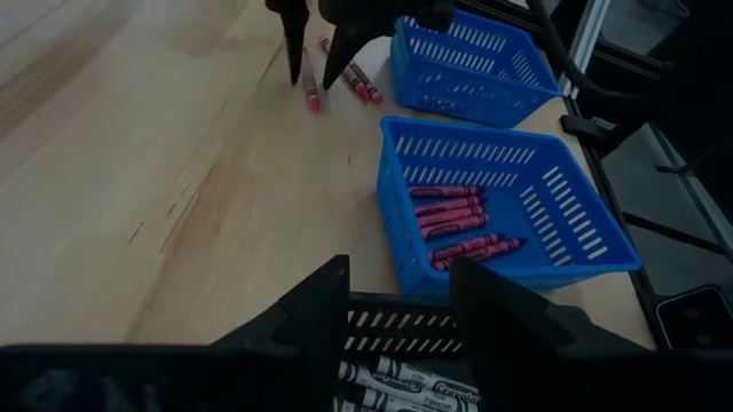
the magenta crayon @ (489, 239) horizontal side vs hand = right
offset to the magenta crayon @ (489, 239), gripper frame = right: 7.7 cm / down: 5.7 cm / forward: 15.0 cm
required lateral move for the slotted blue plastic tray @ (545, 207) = right
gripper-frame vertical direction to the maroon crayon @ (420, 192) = down
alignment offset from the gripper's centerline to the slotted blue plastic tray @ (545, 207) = right: 12.8 cm / down: 4.2 cm
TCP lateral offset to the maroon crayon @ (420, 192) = right: 2.8 cm
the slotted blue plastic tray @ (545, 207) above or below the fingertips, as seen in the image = above
